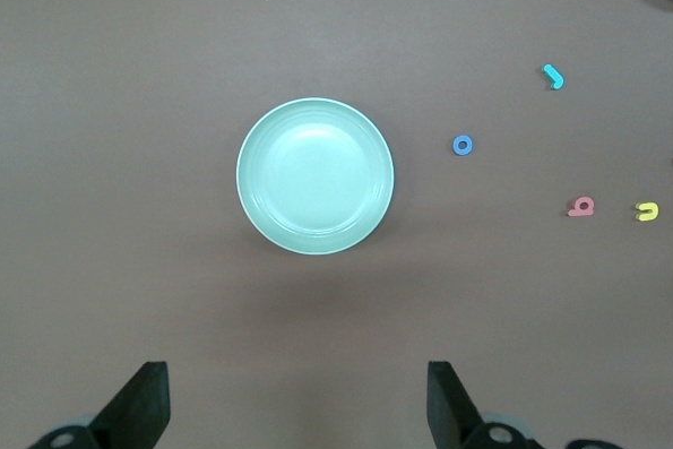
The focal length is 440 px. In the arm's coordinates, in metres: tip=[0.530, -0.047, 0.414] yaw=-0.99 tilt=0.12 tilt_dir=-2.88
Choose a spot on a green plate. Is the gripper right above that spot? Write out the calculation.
Green plate: pixel (315, 178)
Going straight down, the gripper lands at: (331, 187)
Gap right in the picture: about -0.022 m
Gap up in the picture: about 0.012 m
Picture right, in the arm's axes = (cos(yaw), sin(yaw)) = (cos(-0.99), sin(-0.99)) = (0.549, -0.836)
Picture up, in the arm's axes = (-sin(yaw), cos(yaw)) = (0.836, 0.549)
Move = gap right * picture right + gap up * picture up = -0.022 * (0.549, -0.836) + 0.012 * (0.836, 0.549) = (-0.002, 0.025) m
New position = tip + move = (0.530, -0.047) + (-0.002, 0.025) = (0.528, -0.022) m
Length of the move = sqrt((-0.002)^2 + 0.025^2) = 0.025 m
Lined up (within 0.02 m)? 0.025 >= 0.02, so no
